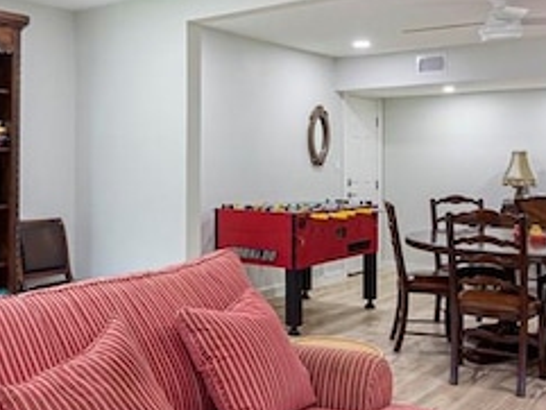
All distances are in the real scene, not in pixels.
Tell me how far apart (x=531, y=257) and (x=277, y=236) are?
161 centimetres

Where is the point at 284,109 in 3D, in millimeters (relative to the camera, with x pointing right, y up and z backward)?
(74, 871, -6532)

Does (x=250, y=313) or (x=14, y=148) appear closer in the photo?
(x=250, y=313)

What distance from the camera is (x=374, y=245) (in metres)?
5.83

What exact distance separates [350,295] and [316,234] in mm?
1849

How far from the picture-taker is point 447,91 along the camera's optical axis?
300 inches

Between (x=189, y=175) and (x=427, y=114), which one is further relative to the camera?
(x=427, y=114)

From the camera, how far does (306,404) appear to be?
2.20 meters

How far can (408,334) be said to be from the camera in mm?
5200

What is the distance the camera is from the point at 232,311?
220 cm

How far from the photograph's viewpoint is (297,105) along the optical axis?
6.73 metres

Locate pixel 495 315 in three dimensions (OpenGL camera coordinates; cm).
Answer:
(118, -60, -405)

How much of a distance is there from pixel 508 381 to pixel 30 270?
113 inches

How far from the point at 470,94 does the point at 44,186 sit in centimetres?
507

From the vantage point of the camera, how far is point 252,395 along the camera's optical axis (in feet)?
6.46

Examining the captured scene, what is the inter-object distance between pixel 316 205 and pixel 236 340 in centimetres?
402

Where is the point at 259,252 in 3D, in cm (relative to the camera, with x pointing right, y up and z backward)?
(-12, -34, -503)

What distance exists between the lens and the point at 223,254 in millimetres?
2568

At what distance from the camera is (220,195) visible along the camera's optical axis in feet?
18.8

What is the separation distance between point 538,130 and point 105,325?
6.63m

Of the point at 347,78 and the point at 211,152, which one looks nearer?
the point at 211,152

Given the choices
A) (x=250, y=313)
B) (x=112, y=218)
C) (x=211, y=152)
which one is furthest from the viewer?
(x=211, y=152)

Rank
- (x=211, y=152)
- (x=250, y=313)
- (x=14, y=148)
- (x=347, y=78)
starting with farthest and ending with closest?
1. (x=347, y=78)
2. (x=211, y=152)
3. (x=14, y=148)
4. (x=250, y=313)
